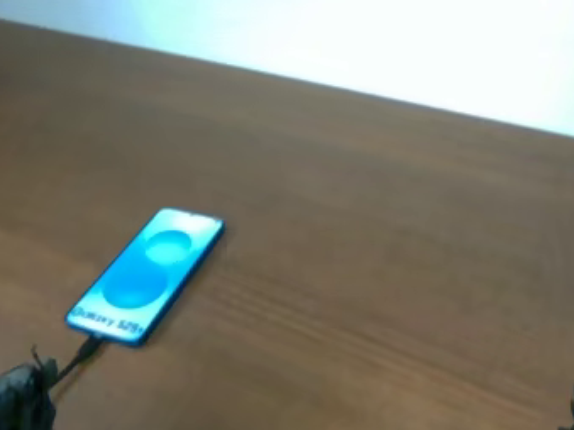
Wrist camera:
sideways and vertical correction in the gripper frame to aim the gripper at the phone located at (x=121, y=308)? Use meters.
0.166 left and 0.204 down
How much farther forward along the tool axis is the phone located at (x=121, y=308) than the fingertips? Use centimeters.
30.7
